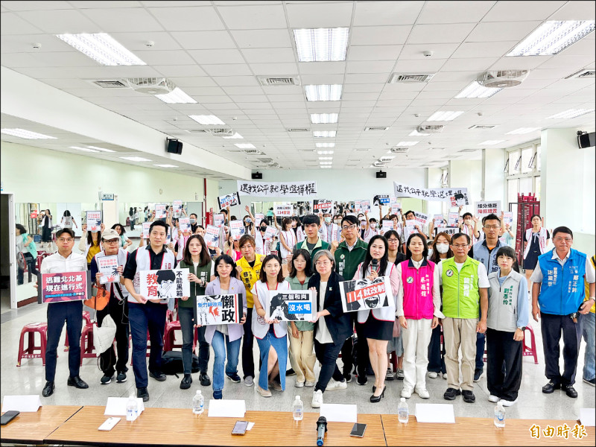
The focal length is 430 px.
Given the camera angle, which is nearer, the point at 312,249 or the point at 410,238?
the point at 410,238

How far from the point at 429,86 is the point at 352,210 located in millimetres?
12614

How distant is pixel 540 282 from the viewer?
4160 mm

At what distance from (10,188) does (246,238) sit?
6415 mm

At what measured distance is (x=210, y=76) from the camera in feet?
19.8

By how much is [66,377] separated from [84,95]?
14.6 feet

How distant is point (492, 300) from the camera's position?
389cm

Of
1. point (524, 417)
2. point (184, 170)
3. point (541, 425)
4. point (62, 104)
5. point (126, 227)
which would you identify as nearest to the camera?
point (541, 425)

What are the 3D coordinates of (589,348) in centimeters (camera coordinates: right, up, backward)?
(291, -125, -432)

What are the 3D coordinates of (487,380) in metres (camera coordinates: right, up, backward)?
(1.75, -1.45, -4.00)

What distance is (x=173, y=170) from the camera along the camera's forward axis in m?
15.3

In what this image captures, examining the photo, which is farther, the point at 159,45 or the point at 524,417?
the point at 159,45

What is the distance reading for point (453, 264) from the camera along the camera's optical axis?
157 inches

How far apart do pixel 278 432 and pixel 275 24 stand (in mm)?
3581

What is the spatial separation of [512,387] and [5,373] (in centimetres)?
529

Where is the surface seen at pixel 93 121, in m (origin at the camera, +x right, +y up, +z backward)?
(-3.62, 1.81, -7.66)

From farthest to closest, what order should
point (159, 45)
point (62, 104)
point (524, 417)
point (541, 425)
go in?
point (62, 104), point (159, 45), point (524, 417), point (541, 425)

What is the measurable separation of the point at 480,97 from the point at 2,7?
7224 millimetres

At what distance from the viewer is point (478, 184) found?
64.0 feet

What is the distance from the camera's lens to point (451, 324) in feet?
13.1

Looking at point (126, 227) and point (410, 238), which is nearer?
point (410, 238)

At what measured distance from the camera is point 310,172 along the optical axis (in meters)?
24.6

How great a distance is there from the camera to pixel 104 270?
14.7 feet
